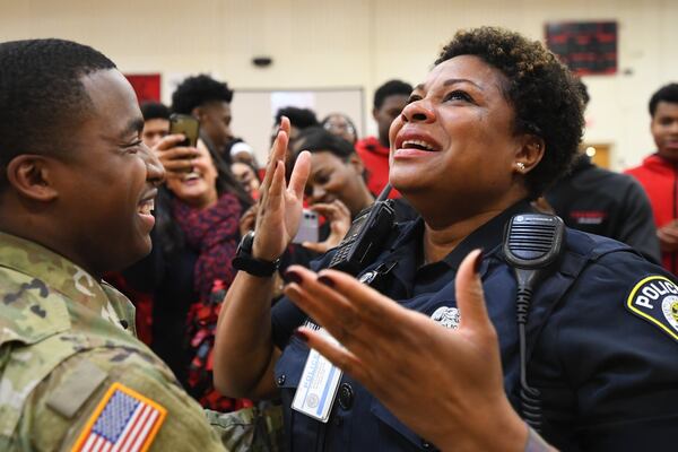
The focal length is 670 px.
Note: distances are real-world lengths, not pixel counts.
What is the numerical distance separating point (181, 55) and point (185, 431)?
25.5 ft

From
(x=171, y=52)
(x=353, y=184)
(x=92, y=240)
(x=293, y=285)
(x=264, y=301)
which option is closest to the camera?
(x=293, y=285)

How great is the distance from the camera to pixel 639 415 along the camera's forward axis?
1009 mm

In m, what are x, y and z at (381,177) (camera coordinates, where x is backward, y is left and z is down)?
(-3.66, -0.23, -0.26)

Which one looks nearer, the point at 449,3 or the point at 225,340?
the point at 225,340

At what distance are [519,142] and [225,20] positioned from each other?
7.28m

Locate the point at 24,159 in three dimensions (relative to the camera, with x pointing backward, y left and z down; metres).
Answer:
(-0.91, 0.43, -0.09)

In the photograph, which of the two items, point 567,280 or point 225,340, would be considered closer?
point 567,280

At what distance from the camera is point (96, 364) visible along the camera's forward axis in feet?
2.56

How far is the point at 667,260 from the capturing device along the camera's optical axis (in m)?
2.88

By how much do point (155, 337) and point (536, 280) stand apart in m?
1.42

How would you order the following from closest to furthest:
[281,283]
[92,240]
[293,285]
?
[293,285] → [92,240] → [281,283]

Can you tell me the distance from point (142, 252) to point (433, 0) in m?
7.72

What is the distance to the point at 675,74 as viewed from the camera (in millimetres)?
8234

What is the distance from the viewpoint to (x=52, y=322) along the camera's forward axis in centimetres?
82

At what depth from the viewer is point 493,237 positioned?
1328 millimetres

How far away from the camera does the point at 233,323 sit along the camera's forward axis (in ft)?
4.86

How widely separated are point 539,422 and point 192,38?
774cm

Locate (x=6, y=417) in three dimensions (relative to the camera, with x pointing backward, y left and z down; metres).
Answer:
(-0.76, 0.38, 0.22)

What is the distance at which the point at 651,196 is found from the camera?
310 centimetres

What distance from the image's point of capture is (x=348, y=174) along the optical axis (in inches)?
100

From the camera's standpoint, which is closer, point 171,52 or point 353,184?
point 353,184

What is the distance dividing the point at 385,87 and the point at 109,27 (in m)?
5.15
